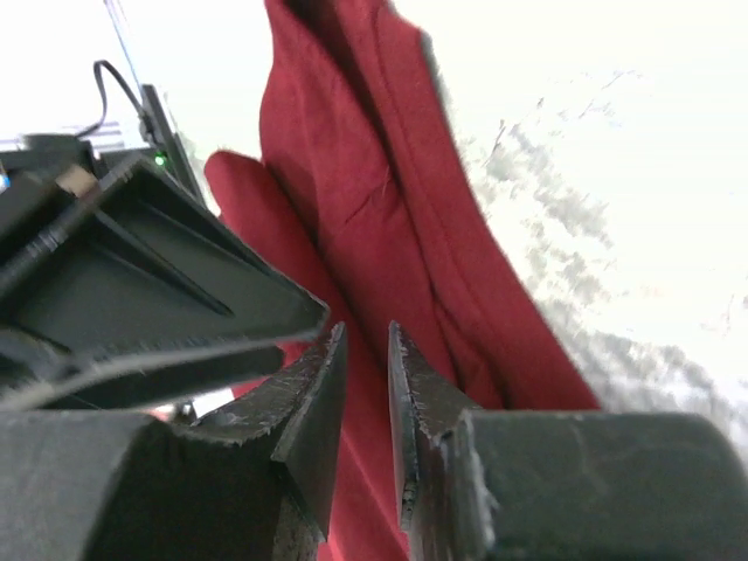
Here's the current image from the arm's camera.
Quick one: fingertip distance to the cloth at (x=357, y=203)?
Answer: 6.0 centimeters
